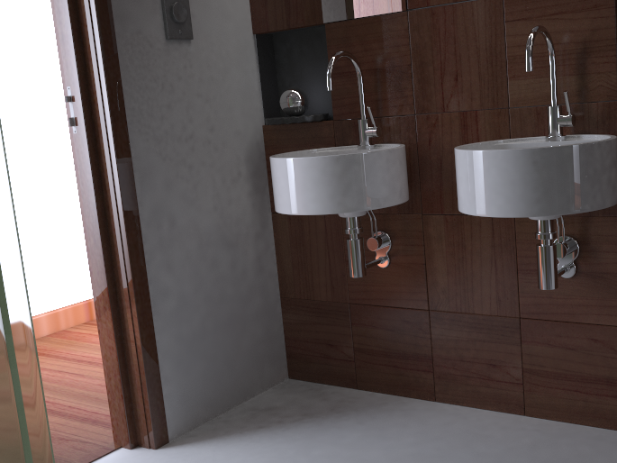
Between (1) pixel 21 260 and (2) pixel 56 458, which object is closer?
(1) pixel 21 260

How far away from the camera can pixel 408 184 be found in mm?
2553

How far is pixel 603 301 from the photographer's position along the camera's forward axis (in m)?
2.23

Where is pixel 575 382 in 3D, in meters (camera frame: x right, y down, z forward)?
(0.79, 0.45, 2.33)

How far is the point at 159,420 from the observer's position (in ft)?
8.28

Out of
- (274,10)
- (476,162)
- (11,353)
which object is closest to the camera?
(11,353)

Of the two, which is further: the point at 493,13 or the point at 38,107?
the point at 38,107

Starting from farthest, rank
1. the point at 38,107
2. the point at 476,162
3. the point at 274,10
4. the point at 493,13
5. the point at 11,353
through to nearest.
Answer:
1. the point at 38,107
2. the point at 274,10
3. the point at 493,13
4. the point at 476,162
5. the point at 11,353

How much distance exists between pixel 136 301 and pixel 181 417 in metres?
0.43

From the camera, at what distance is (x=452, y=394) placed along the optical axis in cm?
260

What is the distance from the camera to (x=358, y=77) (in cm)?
253

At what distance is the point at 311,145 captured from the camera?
2.76m

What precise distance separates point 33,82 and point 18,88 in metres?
0.09

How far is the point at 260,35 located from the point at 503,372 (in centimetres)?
143

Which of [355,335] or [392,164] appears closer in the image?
[392,164]

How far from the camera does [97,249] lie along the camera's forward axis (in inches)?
96.3

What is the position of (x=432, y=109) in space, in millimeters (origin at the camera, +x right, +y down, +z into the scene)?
(385, -378, 2453)

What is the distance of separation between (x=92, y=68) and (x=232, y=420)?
47.6 inches

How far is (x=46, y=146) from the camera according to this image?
13.2ft

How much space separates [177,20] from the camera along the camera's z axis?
2.52 m

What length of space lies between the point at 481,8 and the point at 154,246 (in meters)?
1.21

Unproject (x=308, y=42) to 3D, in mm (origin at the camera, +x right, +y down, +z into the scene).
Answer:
(1, -667, 2833)

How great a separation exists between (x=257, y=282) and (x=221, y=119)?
59 centimetres
